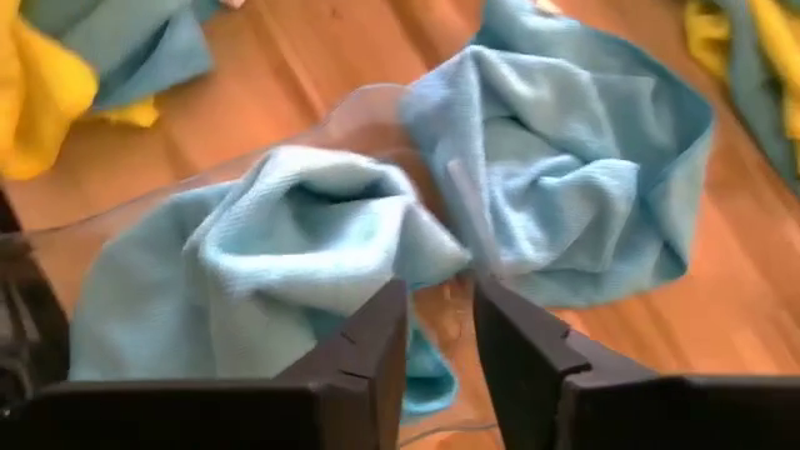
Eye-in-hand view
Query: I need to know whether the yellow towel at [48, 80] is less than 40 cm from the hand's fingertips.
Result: Yes.
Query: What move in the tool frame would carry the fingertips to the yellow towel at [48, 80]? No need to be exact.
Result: Go 23 cm to the left, 5 cm up and 16 cm forward.
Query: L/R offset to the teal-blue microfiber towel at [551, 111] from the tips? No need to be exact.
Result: 9 cm to the right, more or less.
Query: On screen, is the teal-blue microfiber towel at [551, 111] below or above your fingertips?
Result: In the photo, the teal-blue microfiber towel at [551, 111] is above the fingertips.
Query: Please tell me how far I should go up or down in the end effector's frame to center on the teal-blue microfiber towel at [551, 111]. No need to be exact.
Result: Shift 3 cm up.
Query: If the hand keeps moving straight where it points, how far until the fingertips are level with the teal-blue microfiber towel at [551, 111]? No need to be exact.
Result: Estimated 20 cm.
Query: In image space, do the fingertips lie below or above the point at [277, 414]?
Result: The fingertips appear above the point at [277, 414] in the shot.
